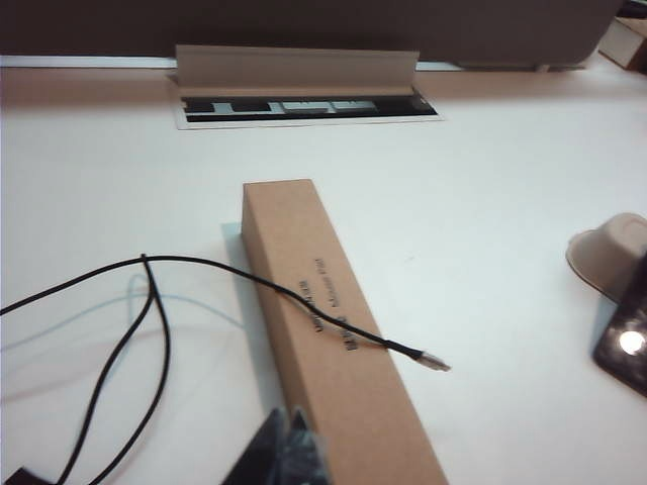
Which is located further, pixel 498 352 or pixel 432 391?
pixel 498 352

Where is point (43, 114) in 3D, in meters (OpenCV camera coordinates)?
(-0.344, -0.154, 0.549)

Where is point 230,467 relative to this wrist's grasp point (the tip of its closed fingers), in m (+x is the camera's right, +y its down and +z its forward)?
(-0.060, 0.116, 0.222)

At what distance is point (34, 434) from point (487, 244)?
0.45 meters

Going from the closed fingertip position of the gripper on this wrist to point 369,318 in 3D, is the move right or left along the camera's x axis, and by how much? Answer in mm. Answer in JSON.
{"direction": "right", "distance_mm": 37}

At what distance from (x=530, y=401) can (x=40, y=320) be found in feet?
1.33

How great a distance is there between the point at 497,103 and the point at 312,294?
60.7cm

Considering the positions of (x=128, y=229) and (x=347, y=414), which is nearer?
(x=347, y=414)

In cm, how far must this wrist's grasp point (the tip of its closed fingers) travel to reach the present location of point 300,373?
21.1

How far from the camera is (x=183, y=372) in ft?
1.17

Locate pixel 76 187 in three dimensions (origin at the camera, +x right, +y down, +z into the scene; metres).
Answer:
(-0.264, -0.058, 0.475)

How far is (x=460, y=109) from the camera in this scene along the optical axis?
2.468 ft

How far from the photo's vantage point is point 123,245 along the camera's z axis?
433mm

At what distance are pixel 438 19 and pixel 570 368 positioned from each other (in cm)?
57.7

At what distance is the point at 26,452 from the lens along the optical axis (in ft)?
0.98

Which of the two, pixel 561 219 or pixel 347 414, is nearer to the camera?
pixel 347 414

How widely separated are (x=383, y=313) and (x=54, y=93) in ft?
1.64

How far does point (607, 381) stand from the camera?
42.0 centimetres

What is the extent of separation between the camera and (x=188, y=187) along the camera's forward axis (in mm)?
505

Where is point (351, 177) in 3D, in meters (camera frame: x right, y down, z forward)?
(0.024, -0.083, 0.571)

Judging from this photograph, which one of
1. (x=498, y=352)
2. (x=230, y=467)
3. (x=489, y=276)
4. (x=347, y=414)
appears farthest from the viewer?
(x=489, y=276)

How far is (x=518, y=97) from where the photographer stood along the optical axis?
0.82m

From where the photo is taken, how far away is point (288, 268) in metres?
0.36

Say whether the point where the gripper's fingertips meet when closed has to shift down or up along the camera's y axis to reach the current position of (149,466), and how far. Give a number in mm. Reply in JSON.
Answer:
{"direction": "down", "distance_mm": 110}

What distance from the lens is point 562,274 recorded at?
513 millimetres

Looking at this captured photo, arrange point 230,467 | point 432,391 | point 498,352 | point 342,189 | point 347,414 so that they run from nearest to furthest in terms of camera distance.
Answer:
point 347,414, point 230,467, point 432,391, point 498,352, point 342,189

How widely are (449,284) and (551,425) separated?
154 mm
